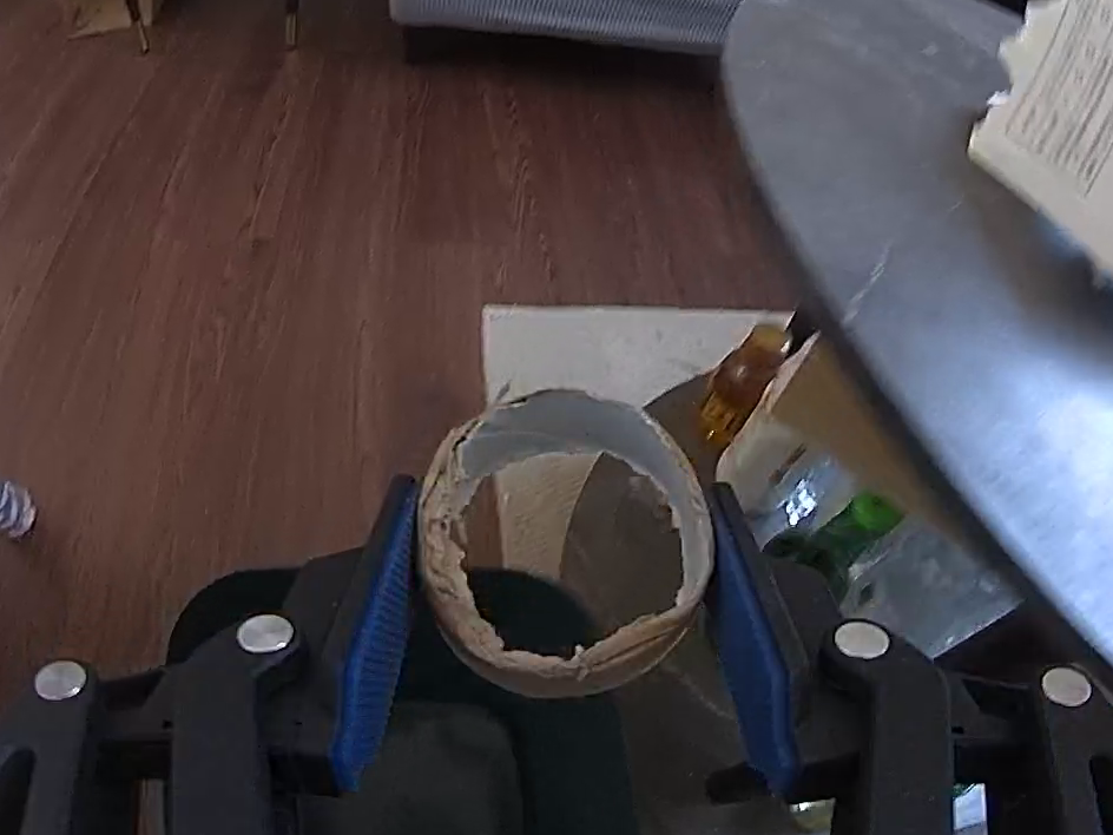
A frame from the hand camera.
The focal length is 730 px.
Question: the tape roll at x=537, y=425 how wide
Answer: 4.6 cm

